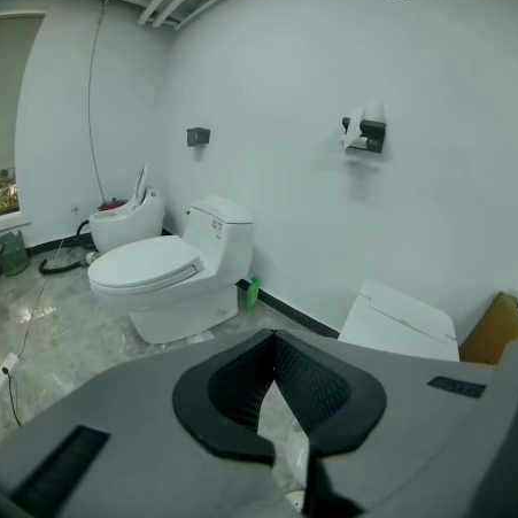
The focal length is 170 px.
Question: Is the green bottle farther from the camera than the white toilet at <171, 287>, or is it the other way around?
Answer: The green bottle is the more distant one.

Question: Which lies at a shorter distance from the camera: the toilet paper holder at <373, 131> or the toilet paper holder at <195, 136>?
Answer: The toilet paper holder at <373, 131> is closer to the camera.

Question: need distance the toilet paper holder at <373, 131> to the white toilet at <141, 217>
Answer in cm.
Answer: About 164.6 centimetres.

